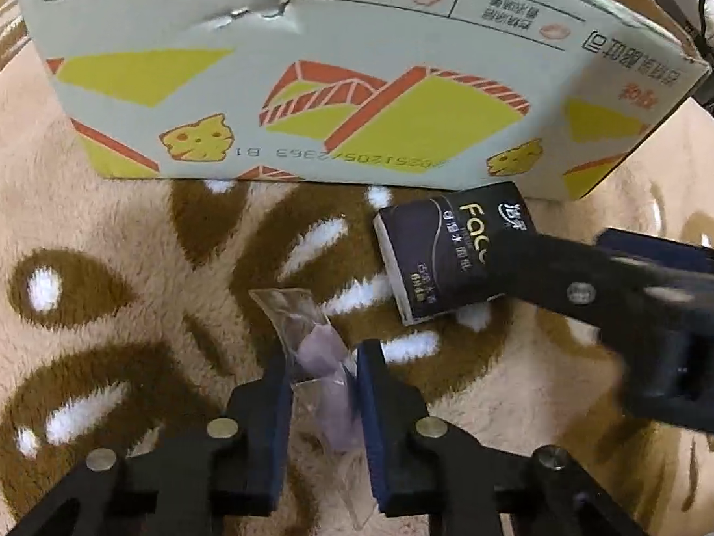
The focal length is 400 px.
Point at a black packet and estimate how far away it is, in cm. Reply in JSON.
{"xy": [434, 242], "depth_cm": 14.9}
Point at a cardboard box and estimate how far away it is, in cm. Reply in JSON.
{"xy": [217, 40], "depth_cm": 9.6}
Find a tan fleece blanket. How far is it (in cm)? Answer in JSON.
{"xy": [23, 313], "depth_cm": 12.9}
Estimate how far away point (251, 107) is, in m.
0.12
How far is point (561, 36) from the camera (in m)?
0.09
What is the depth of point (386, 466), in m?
0.07
